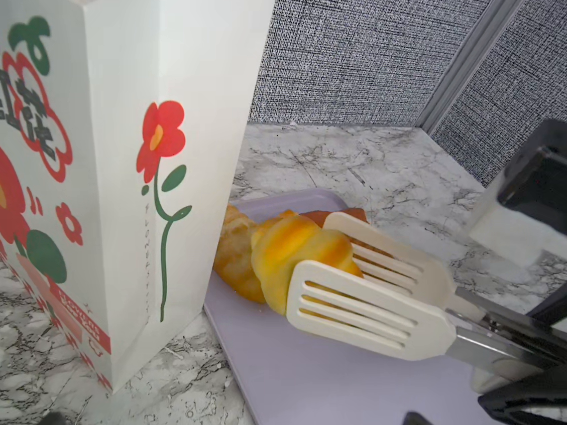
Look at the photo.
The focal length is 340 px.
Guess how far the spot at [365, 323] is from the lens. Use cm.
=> 19.7 cm
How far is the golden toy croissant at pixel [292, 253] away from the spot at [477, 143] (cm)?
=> 74.7 cm
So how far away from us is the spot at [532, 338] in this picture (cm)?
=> 21.1 cm
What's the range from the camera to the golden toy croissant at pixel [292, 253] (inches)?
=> 8.2 in
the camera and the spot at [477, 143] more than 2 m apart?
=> no
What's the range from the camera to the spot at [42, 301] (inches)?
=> 10.1 in
